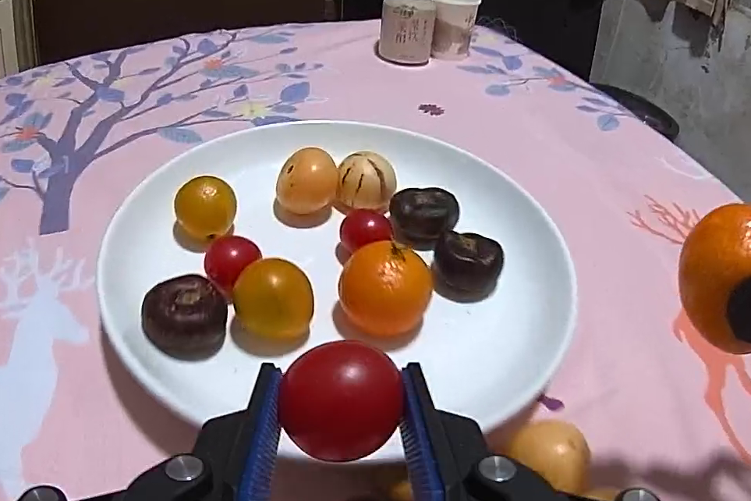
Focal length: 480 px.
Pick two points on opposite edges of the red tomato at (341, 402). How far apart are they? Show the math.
Real size ≈ 3.0 cm
Edge pixels: (341, 340), (341, 462)
Apparent size = 462 − 340 = 122 px
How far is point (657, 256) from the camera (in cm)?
31.1
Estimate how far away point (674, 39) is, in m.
1.209
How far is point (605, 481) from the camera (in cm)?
18.8
